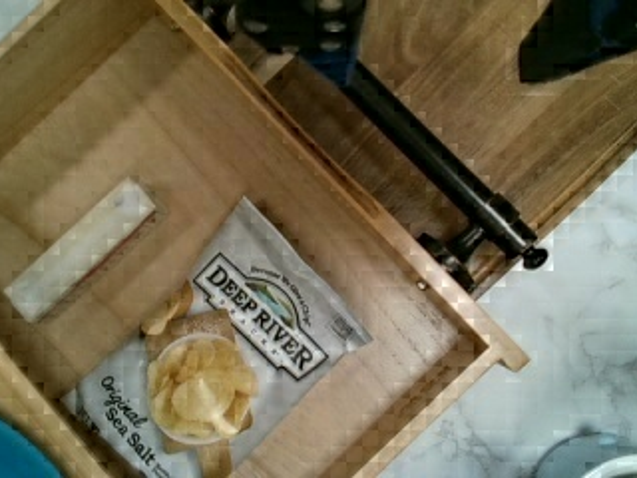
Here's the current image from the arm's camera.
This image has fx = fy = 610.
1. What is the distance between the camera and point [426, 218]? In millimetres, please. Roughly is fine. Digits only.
444
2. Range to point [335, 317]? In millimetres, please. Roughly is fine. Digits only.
411
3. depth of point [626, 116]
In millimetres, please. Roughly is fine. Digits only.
436
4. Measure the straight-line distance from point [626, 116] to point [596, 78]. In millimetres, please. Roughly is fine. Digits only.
34
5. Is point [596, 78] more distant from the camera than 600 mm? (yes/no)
No
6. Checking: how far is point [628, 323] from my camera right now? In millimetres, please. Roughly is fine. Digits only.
439
